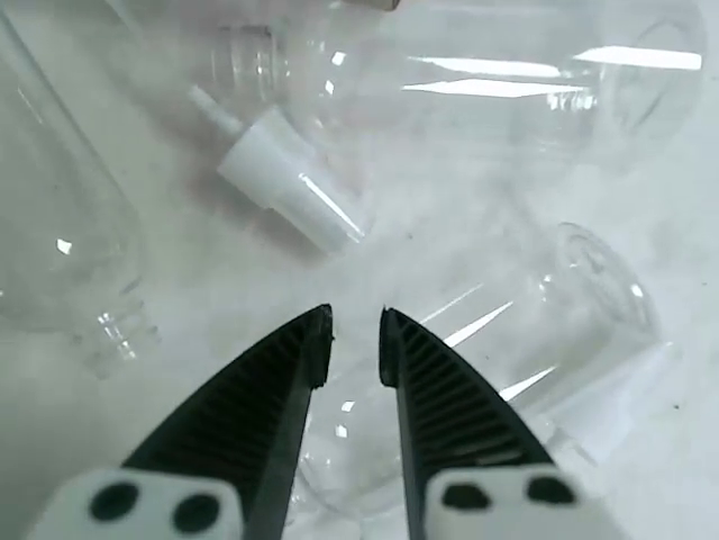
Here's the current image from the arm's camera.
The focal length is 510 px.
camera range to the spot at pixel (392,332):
129 mm
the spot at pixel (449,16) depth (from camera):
156 mm
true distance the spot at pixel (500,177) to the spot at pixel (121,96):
118 mm
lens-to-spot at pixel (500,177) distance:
161 mm
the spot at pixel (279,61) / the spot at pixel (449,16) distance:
54 mm
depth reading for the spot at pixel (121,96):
152 mm
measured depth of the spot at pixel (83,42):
151 mm
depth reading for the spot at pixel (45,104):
151 mm
